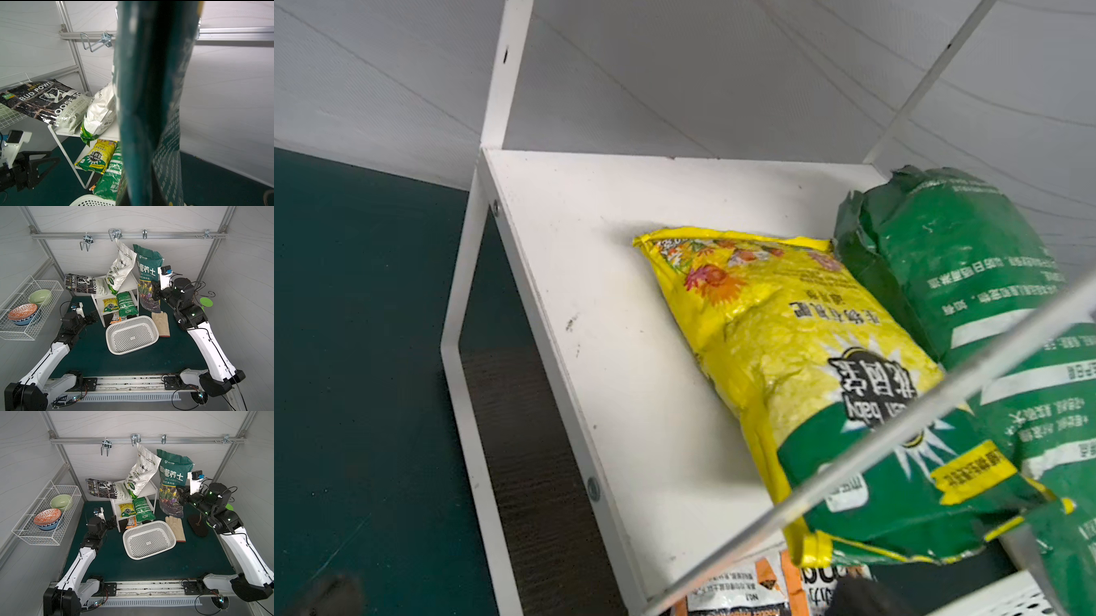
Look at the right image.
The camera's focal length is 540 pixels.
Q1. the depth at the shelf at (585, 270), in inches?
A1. about 9.0 inches

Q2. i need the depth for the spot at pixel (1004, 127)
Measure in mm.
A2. about 576 millimetres

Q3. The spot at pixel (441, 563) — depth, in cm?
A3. about 28.6 centimetres

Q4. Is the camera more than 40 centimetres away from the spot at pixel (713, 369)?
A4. no

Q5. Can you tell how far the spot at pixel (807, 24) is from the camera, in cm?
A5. about 46.6 centimetres

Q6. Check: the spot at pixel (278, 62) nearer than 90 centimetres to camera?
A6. yes

